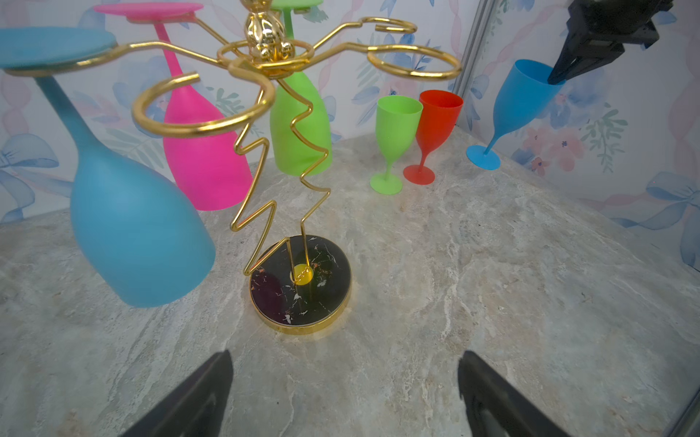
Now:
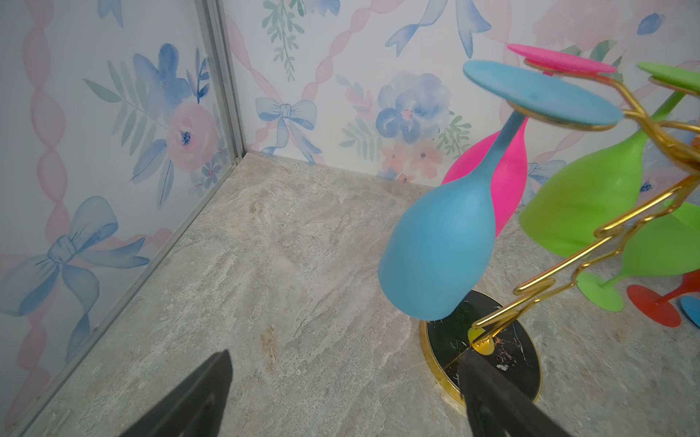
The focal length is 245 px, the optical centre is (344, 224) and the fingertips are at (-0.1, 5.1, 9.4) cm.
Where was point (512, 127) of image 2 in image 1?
[50, 92]
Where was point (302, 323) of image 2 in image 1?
[116, 380]
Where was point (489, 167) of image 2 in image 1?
[83, 135]
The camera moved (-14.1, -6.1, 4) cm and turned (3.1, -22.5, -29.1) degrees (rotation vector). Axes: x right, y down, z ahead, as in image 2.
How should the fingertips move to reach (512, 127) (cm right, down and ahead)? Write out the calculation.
Same point in image 1: (50, 92)
Lens distortion: small
Without the rotation = (50, 92) rotated by (-3.1, 22.5, 29.1) degrees = (281, 65)
Disparity in x = 281 − 512 = -231 px
Pixels from centre = 281 − 344 = -63 px
Depth = (focal length × move right − pixels from centre × move ahead) / disparity = (245 × (-14.1) − (-63) × 4) / (-231) = (-3454.5 − (-252)) / (-231) = -3202.5 / (-231) = 13.9 cm
Right of the camera ≈ 9.5 cm
Down from the camera ≈ -5.2 cm
From the fingertips = (right, down, depth) − fingertips = (9.5, -5.2, 13.9) − (-0.1, 5.1, 9.4) = (9.6, -10.3, 4.5) cm
Would closing now pinch that exact spot? no
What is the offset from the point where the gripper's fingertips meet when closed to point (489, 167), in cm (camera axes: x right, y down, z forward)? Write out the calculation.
Same point in image 1: (83, 135)
Lens distortion: small
Without the rotation = (83, 135) rotated by (-3.1, 22.5, 29.1) degrees = (283, 100)
Disparity in x = 283 − 489 = -206 px
Pixels from centre = 283 − 344 = -61 px
Depth = (focal length × move right − pixels from centre × move ahead) / disparity = (245 × (-14.1) − (-61) × 4) / (-206) = (-3454.5 − (-244)) / (-206) = -3210.5 / (-206) = 15.6 cm
Right of the camera ≈ 9.2 cm
Down from the camera ≈ -3.4 cm
From the fingertips = (right, down, depth) − fingertips = (9.2, -3.4, 15.6) − (-0.1, 5.1, 9.4) = (9.3, -8.5, 6.2) cm
Would closing now pinch that exact spot? no
